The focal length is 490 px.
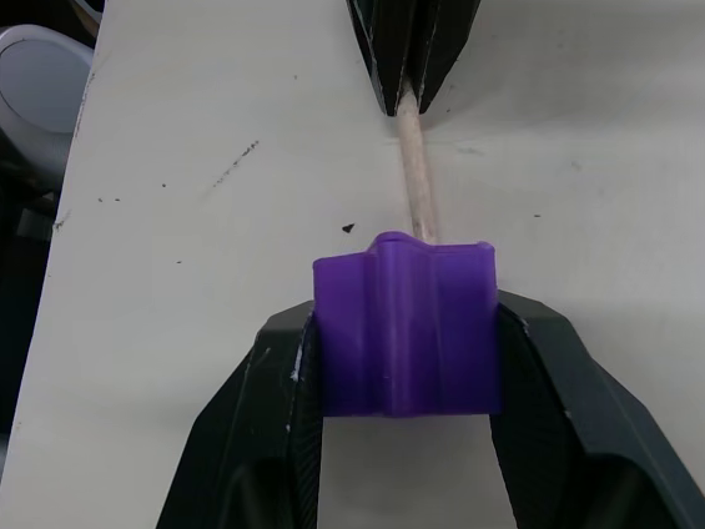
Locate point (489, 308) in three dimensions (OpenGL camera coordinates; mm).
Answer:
(23, -7, -82)

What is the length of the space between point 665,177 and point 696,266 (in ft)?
0.07

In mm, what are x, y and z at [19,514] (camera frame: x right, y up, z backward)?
(-69, -52, -99)

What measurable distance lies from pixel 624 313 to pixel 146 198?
0.367ft

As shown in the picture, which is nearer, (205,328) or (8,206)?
(205,328)

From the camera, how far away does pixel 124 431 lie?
0.10 m

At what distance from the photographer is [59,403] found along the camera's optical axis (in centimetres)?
10.5

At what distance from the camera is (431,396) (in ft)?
0.25

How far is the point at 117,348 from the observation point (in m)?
0.11

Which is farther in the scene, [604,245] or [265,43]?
[265,43]

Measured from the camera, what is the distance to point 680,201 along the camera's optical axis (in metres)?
0.11

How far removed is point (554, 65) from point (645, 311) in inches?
2.50

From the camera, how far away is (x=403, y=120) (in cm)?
11.2

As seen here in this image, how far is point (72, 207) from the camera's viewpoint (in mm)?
118

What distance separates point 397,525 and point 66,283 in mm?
90

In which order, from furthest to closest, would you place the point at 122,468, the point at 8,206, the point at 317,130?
the point at 8,206, the point at 317,130, the point at 122,468

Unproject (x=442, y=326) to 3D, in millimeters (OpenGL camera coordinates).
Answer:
(15, -10, -81)

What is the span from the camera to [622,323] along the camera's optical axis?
0.335 feet

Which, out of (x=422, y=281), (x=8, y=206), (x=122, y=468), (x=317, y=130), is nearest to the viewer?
(x=422, y=281)

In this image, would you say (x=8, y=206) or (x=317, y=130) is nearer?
(x=317, y=130)

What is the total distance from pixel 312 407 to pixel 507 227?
0.202ft

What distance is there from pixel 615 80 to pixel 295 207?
8.4 cm

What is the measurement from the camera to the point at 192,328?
0.11 m
